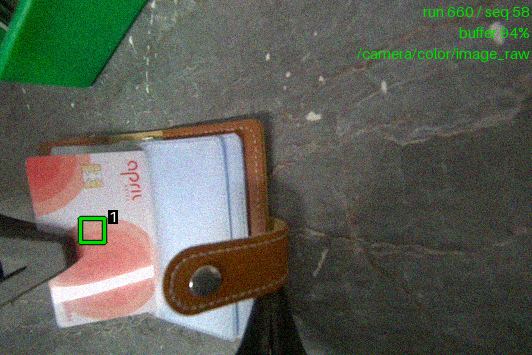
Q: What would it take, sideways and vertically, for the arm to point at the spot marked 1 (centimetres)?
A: For a straight-on approach to the spot marked 1, shift the end effector 9.2 centimetres to the left and 1.8 centimetres up.
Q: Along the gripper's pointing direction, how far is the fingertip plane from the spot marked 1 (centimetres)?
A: The along-axis distance from the fingertips to the spot marked 1 works out to 2.0 centimetres.
